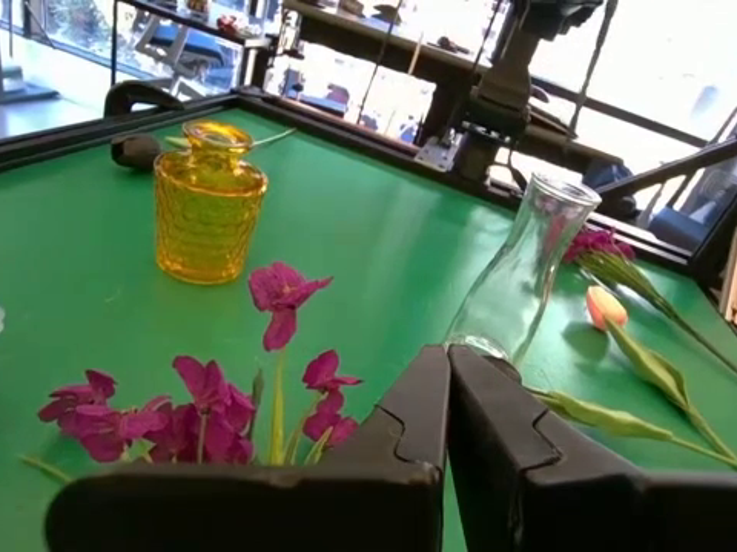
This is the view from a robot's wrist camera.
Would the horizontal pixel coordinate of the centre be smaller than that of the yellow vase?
no

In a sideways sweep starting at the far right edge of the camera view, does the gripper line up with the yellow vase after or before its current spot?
after

